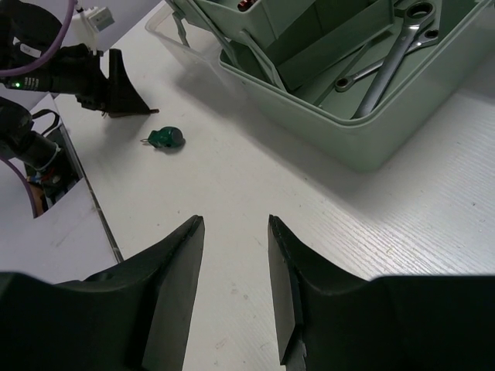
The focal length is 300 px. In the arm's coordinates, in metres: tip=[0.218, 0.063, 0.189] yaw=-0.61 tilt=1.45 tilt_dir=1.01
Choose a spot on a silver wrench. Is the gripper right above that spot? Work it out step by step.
Silver wrench: at (420, 15)
Spot straight below the gripper: (314, 298)
Error right in the picture ≈ 0.179 m
Error up in the picture ≈ 0.330 m
Picture right, in the arm's axes = (cos(yaw), sin(yaw)) = (cos(-0.61), sin(-0.61)) = (0.820, -0.573)
Picture up, in the arm's axes = (-sin(yaw), cos(yaw)) = (0.573, 0.820)
Move = error right × picture right + error up × picture up = 0.179 × (0.820, -0.573) + 0.330 × (0.573, 0.820) = (0.336, 0.168) m
Goal = tip + move = (0.218, 0.063) + (0.336, 0.168) = (0.554, 0.231) m
Length of the move = √(0.336² + 0.168²) = 0.376 m
Lined up (within 0.02 m)? 0.376 ≥ 0.02, so no
